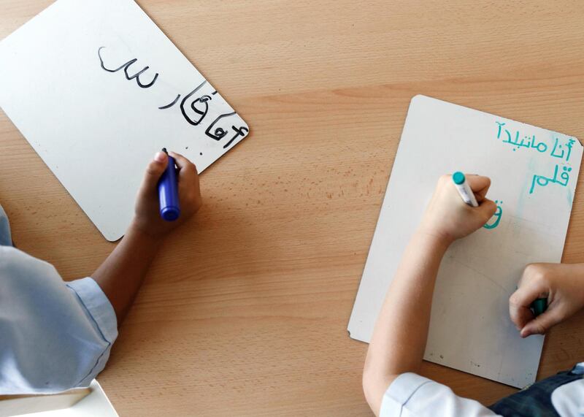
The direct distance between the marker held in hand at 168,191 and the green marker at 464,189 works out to 0.42 m.
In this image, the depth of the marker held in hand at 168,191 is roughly 1.22 m.
